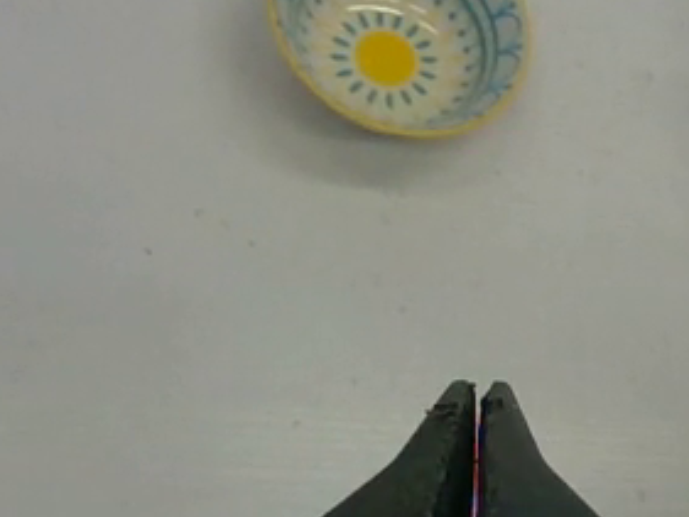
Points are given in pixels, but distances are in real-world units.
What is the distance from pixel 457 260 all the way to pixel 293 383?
0.099 metres

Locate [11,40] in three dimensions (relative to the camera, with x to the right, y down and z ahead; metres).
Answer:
(-0.146, -0.097, 0.463)

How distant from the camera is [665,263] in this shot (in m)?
0.482

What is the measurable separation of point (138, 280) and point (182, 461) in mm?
81

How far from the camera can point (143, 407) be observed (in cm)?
41.8

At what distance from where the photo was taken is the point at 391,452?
12.5cm

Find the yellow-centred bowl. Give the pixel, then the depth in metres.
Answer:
(398, 20), 0.489 metres

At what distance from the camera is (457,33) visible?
19.06 inches

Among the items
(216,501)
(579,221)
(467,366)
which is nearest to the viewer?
(216,501)

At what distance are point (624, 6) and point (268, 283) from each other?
261mm

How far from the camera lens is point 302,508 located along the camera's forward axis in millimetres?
97

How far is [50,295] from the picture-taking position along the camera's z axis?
428 millimetres

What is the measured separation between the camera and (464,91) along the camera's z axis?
47.3cm

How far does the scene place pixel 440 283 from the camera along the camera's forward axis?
45.7cm

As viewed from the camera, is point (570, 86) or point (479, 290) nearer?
point (479, 290)

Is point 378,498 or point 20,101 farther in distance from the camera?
point 20,101

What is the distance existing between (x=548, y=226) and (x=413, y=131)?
0.312 ft

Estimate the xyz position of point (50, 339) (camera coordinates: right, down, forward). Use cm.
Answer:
(-11.9, 3.4, 42.2)
